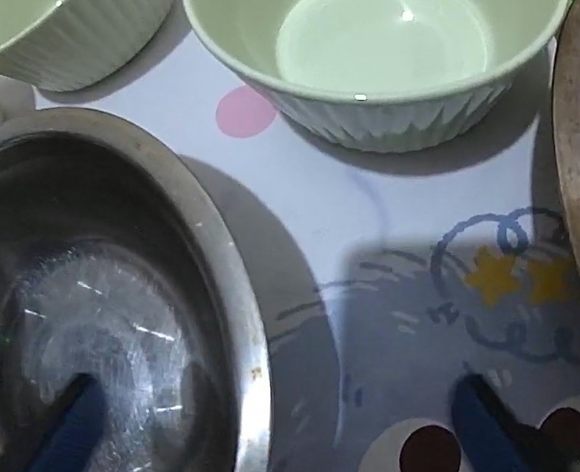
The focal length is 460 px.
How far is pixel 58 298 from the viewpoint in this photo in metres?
0.163

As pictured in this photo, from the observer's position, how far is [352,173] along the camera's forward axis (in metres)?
0.164

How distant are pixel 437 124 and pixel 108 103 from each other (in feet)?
0.506

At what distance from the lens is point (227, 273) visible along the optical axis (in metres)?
0.102

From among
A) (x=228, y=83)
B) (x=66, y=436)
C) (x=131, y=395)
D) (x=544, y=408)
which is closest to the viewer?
(x=66, y=436)

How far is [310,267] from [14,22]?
0.664 ft

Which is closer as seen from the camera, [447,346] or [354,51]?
[447,346]

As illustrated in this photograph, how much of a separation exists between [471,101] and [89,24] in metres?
0.147

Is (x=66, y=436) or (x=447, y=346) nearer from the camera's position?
(x=66, y=436)

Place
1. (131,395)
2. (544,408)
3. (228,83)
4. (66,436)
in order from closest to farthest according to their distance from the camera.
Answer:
(66,436) → (544,408) → (131,395) → (228,83)

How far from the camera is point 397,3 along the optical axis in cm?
16.2

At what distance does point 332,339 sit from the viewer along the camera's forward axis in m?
0.150

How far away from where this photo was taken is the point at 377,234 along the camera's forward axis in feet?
0.511

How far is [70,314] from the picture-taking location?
16.1cm

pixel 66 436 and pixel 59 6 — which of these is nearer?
pixel 66 436

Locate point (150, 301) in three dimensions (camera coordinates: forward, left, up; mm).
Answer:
(156, 50, -23)

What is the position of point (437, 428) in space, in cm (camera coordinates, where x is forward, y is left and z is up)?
(13.1, -4.7, -6.1)

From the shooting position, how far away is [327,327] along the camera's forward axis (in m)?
0.151

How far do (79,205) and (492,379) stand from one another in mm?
152

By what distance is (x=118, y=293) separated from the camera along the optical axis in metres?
0.159

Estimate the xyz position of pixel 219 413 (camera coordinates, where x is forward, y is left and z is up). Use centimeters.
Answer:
(13.6, 2.2, -5.6)

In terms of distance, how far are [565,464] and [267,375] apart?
6.6cm

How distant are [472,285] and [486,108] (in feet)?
0.187
